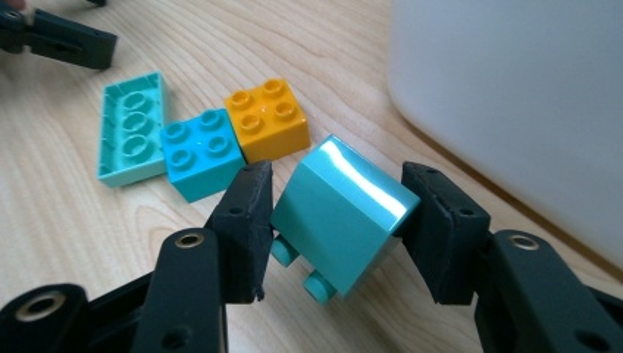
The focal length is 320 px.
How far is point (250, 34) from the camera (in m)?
0.210
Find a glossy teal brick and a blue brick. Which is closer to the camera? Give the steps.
Glossy teal brick: at (135, 109), depth ~ 16.6 cm
Blue brick: at (204, 158), depth ~ 13.5 cm
Comparison: 13.5 < 16.6
Answer: blue brick
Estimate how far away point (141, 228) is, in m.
0.142
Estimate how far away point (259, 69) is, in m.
0.190
